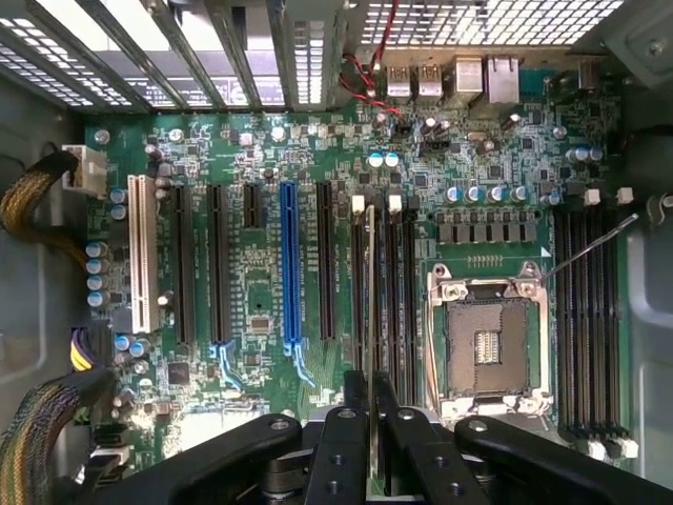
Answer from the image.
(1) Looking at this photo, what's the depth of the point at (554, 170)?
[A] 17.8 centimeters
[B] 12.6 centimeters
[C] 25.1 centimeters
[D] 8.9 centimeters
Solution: [C] 25.1 centimeters
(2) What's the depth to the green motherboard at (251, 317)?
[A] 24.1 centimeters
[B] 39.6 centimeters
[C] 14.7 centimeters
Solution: [A] 24.1 centimeters
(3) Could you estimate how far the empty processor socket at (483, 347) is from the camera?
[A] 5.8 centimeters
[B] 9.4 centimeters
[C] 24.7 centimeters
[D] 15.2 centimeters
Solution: [C] 24.7 centimeters
